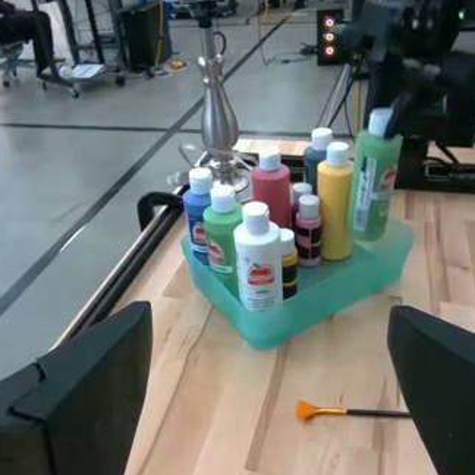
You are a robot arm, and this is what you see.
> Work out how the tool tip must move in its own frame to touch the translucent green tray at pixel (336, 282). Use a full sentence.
The TCP reaches the translucent green tray at pixel (336, 282) after a tool-frame translation of 10.0 centimetres to the right, 15.4 centimetres down and 35.1 centimetres forward.
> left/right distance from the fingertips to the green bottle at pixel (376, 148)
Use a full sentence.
For the fingers to line up with the green bottle at pixel (376, 148), the hand should shift 14.1 centimetres to the right.
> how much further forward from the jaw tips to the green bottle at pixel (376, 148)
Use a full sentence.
Measured along the approach axis, the fingertips are short of the green bottle at pixel (376, 148) by 39.8 centimetres.
